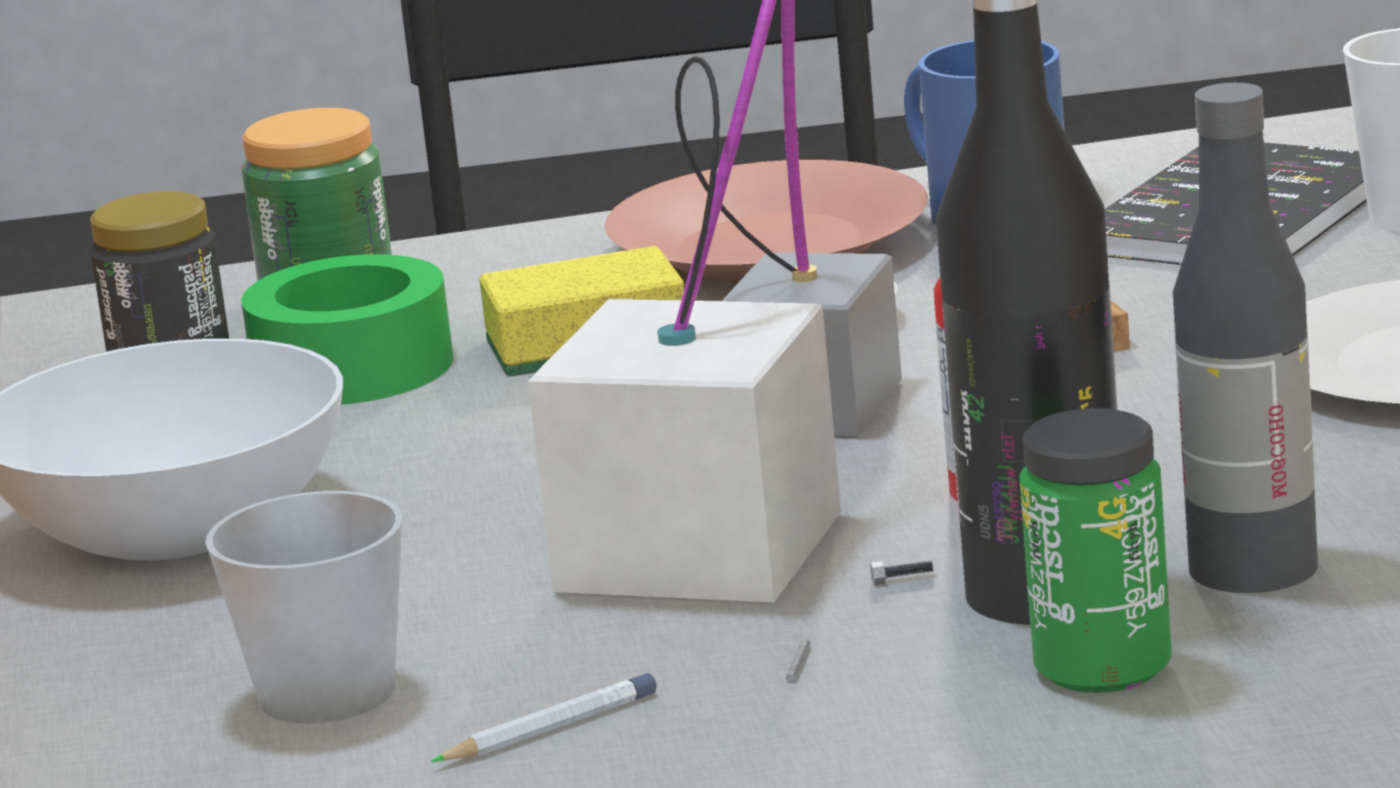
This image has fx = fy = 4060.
**Can you measure the jar at (x=313, y=188) to the point at (x=483, y=289)? (Unit: cm) Number only.**
12

**depth check: the bolt at (x=898, y=570) vs the plate at (x=761, y=204), which is farther**
plate

**Compare the cup at (x=314, y=600) with the jar at (x=313, y=188): which one is closer to the camera?**
cup

